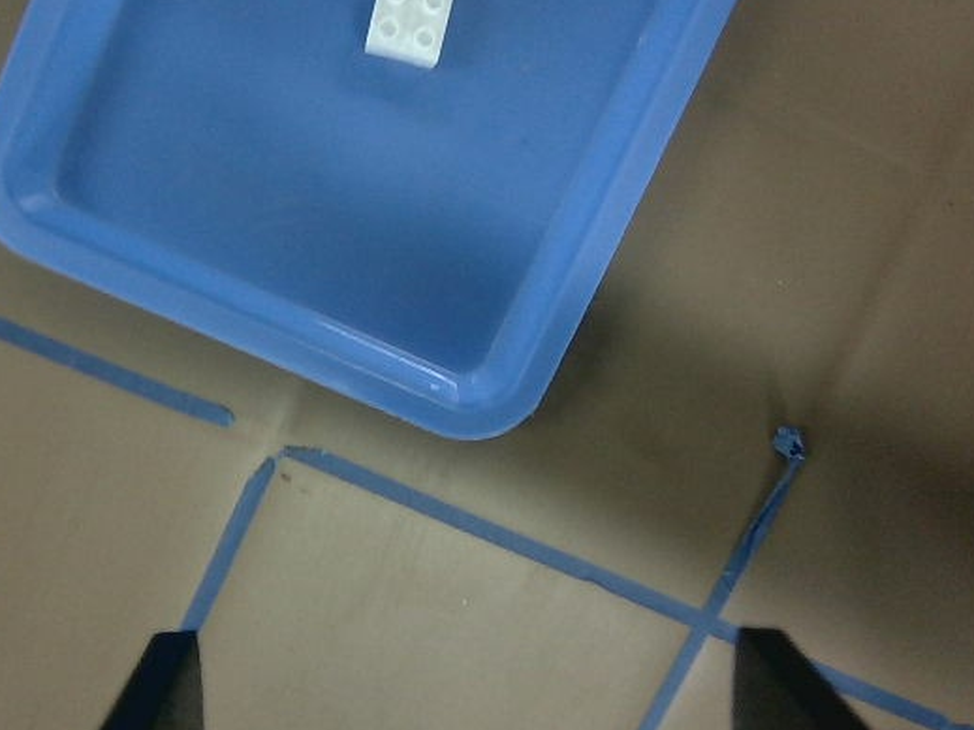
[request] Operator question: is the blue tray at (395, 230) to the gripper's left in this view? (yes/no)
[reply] yes
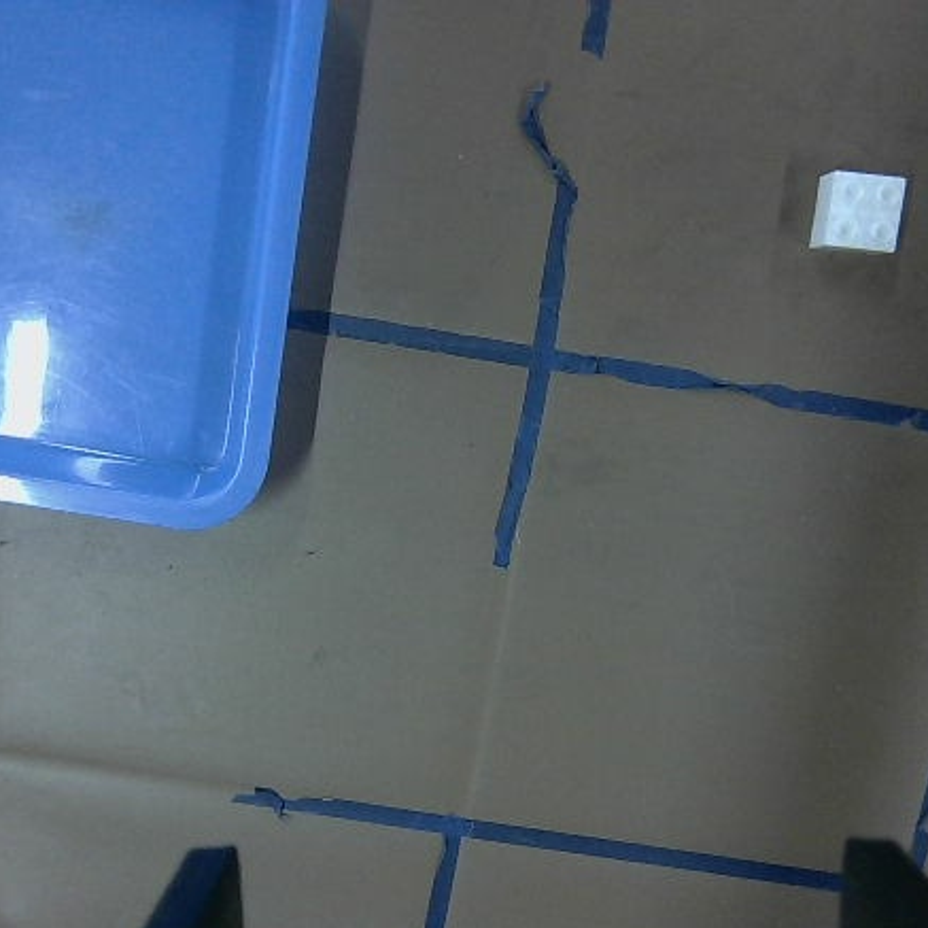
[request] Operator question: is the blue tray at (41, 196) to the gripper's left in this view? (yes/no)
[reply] yes
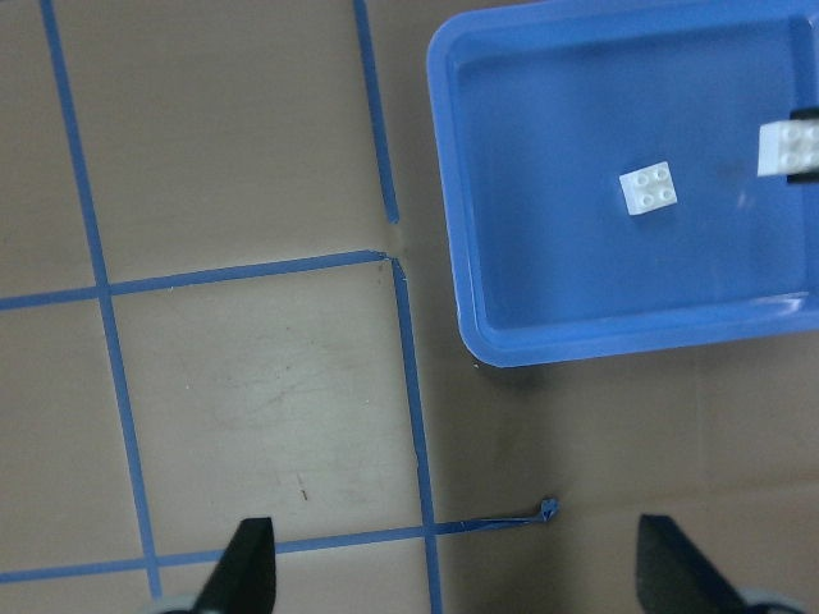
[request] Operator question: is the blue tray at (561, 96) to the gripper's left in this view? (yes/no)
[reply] no
